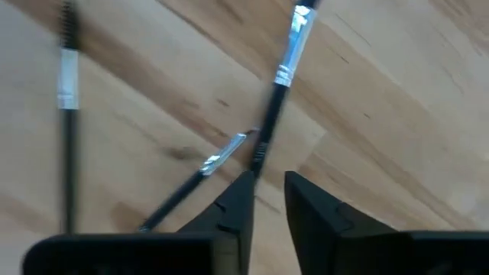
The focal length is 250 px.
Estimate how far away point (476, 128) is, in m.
0.149
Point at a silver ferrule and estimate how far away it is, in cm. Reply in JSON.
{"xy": [69, 73], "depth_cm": 12.7}
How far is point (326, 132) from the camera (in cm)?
14.3
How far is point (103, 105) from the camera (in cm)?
13.1
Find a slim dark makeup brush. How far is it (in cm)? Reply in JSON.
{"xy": [70, 42], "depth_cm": 12.5}
